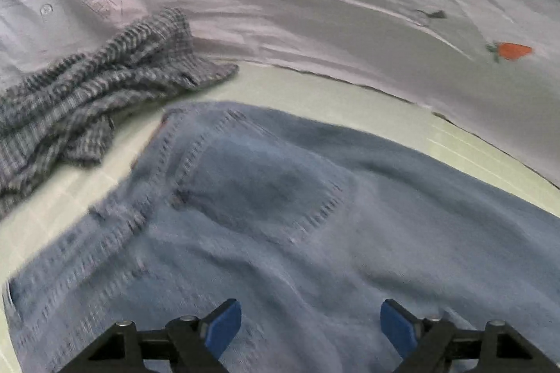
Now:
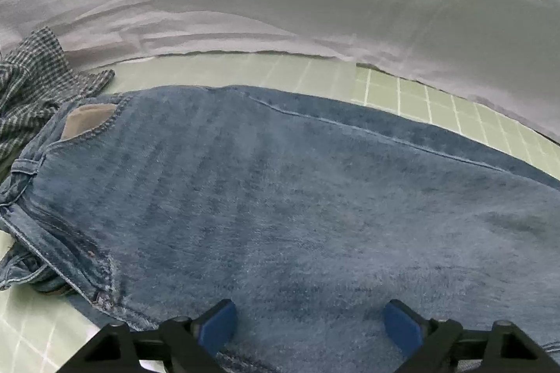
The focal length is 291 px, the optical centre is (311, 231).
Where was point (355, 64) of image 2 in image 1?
[431, 112]
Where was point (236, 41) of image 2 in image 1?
[343, 72]
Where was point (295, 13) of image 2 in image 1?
[395, 63]
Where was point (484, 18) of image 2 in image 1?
[531, 94]
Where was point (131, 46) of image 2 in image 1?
[250, 50]
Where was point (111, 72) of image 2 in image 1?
[235, 66]
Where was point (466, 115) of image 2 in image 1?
[507, 166]
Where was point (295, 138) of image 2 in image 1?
[401, 157]
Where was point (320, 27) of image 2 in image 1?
[411, 78]
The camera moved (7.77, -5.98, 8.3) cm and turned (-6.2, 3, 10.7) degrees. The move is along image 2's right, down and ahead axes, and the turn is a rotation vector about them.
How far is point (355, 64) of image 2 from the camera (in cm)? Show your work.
Same point in image 1: (431, 112)
Lens distortion: too large to triangulate
Estimated depth ≈ 33.2 cm
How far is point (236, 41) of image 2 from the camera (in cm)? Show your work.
Same point in image 1: (343, 72)
Lens distortion: too large to triangulate
Estimated depth ≈ 32.3 cm
